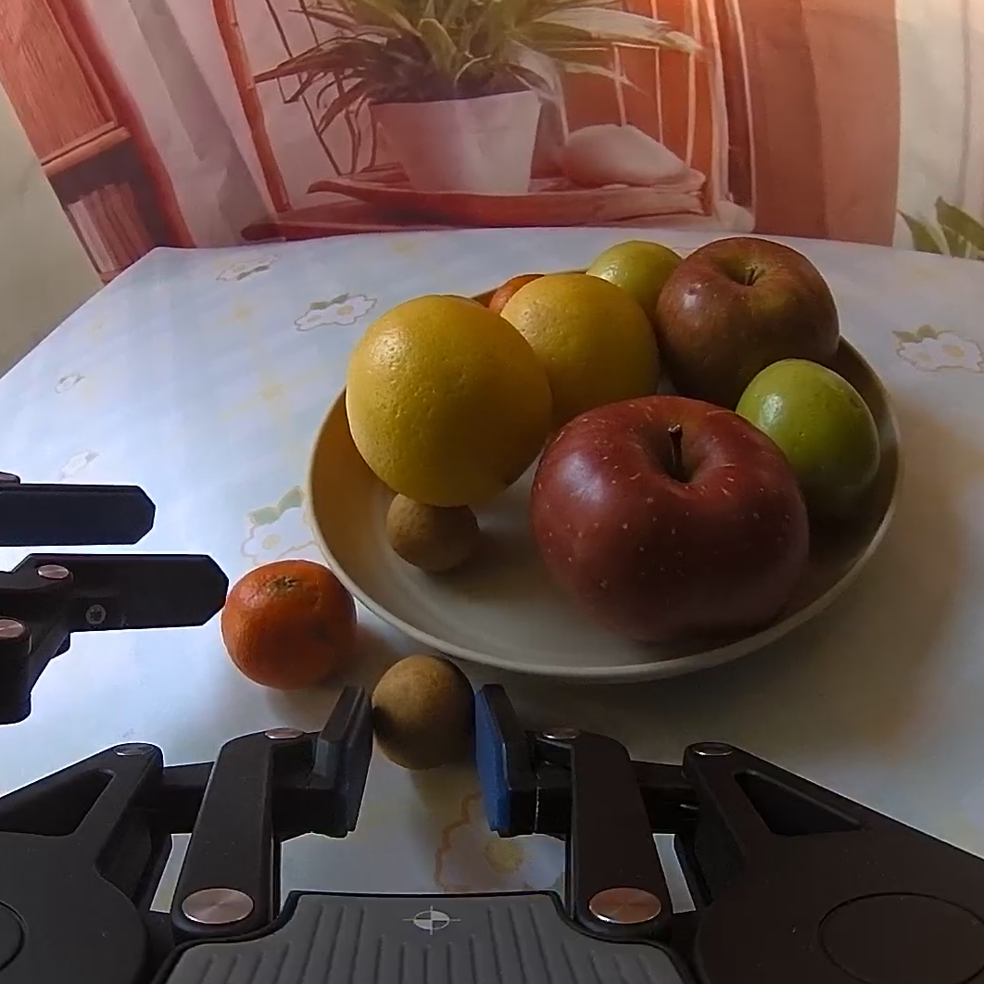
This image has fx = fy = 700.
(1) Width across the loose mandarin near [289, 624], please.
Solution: A gripper closing on the loose mandarin near [289, 624] needs an opening of about 39 millimeters.
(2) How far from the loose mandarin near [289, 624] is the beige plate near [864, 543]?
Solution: The loose mandarin near [289, 624] lies at a distance from the beige plate near [864, 543] of about 156 millimeters.
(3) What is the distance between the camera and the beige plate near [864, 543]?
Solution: Relative to the camera, the beige plate near [864, 543] sits at a depth of 156 millimeters.
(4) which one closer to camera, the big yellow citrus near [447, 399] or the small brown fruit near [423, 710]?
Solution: Comparing the big yellow citrus near [447, 399] with the small brown fruit near [423, 710], the nearer to the camera is the small brown fruit.
